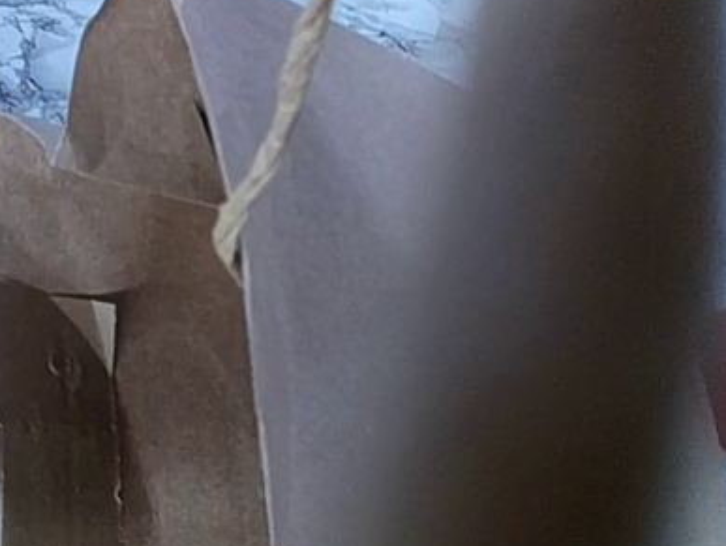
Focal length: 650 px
- Euclidean the spot at (x=2, y=30)–the spot at (x=21, y=51) (cm): 3.9
- range to the spot at (x=2, y=30) (cm): 47.1
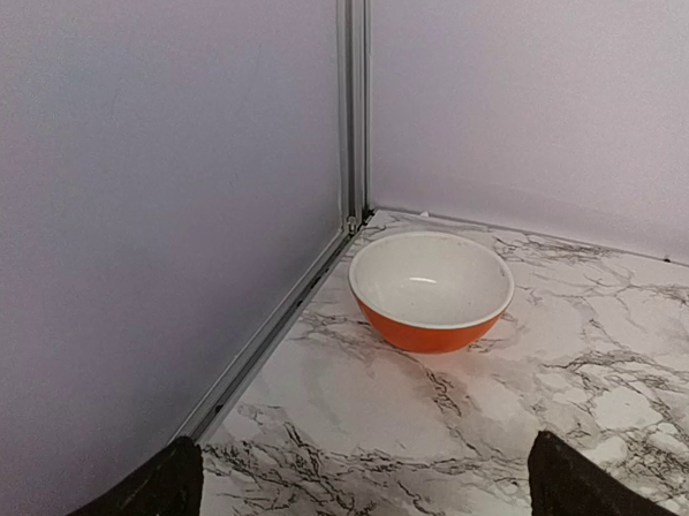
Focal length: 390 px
- Euclidean the spot at (x=568, y=455)–the spot at (x=204, y=217) (cm): 26.2
- range to the spot at (x=272, y=19) (cm): 29.2
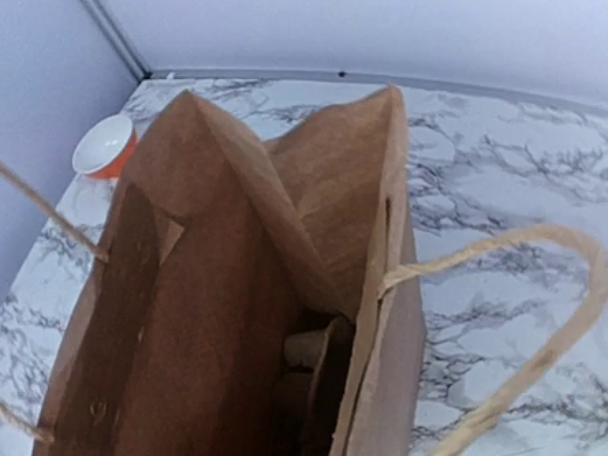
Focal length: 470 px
- Euclidean the spot at (x=79, y=335)–the spot at (x=18, y=157) (cm): 68.6
- range to the spot at (x=424, y=381) (cm): 41.1
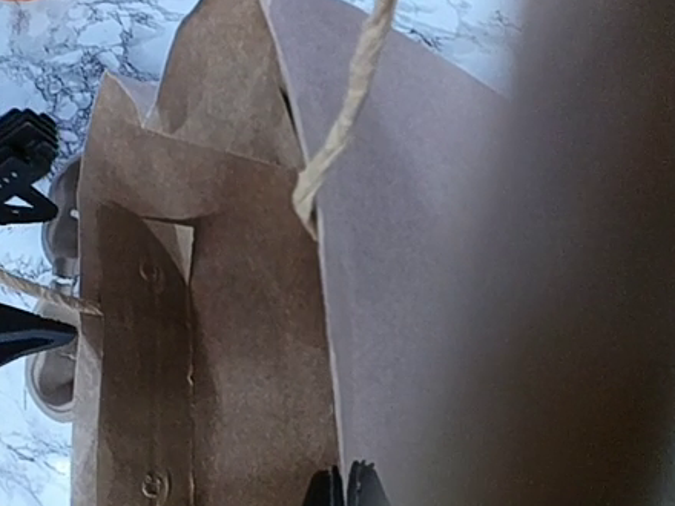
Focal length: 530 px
- Euclidean the spot at (x=37, y=387)–the spot at (x=34, y=471) (cm): 8.6
- range to the spot at (x=8, y=117) (cm): 20.9
